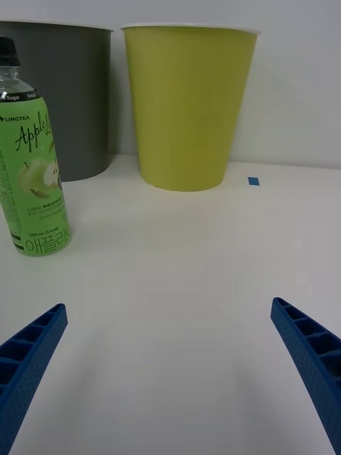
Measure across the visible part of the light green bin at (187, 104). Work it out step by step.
True size: about 23.0 cm
Edge pixels: (187, 191), (190, 25)
Size in pixels = sqrt((190 - 187)^2 + (191 - 25)^2) = 166 px
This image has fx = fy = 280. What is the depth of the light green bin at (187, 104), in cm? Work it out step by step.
Depth = focal length * true size / size in pixels = 280 * 23.0 / 166 = 38.8 cm
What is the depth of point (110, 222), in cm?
38.2
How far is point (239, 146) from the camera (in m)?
0.60
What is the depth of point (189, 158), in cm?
43.8
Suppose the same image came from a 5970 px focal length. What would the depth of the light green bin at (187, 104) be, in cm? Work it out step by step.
Depth = focal length * true size / size in pixels = 5970 * 23.0 / 166 = 827.2 cm
